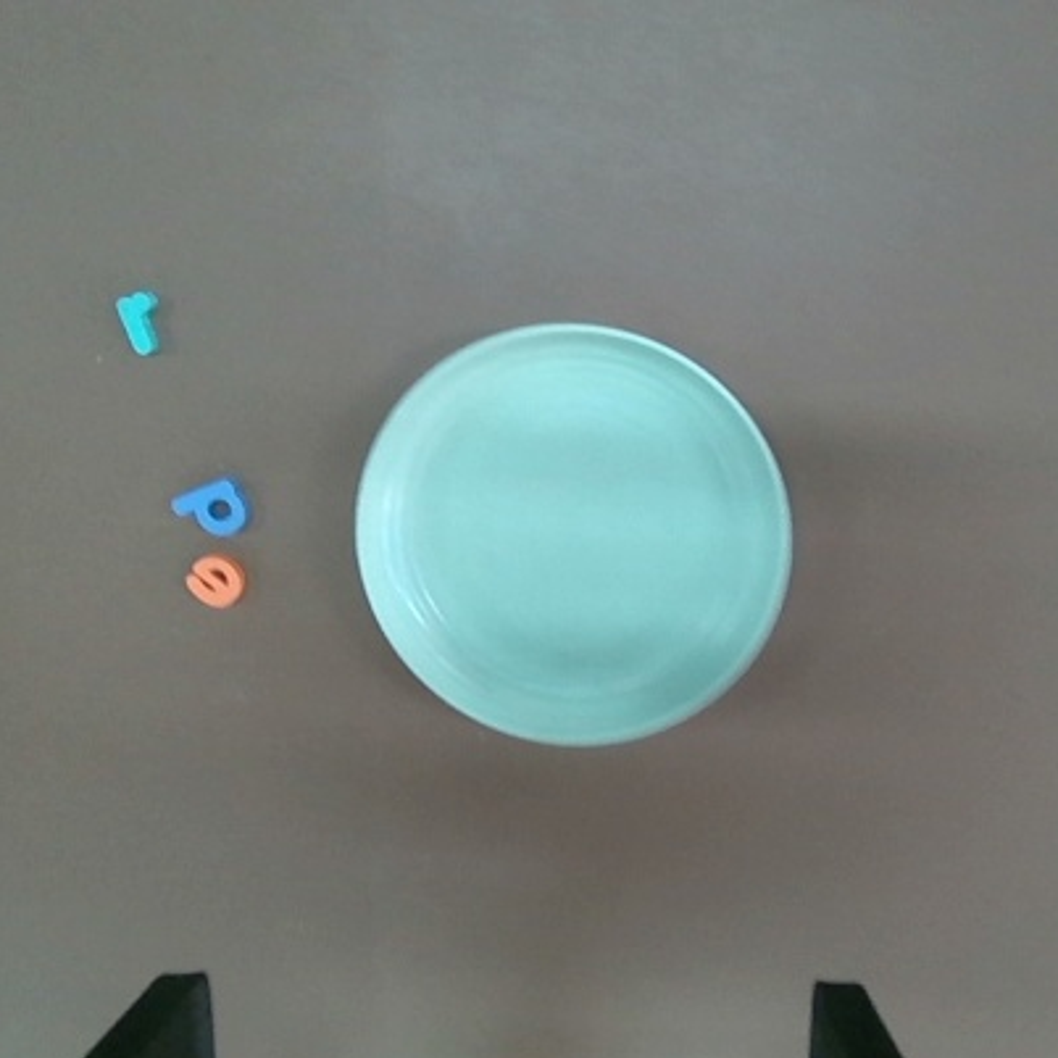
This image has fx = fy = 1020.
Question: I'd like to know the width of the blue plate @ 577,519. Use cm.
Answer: Maybe 19.8 centimetres.

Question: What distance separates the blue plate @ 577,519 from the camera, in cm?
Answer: The blue plate @ 577,519 sits about 48.6 centimetres away.

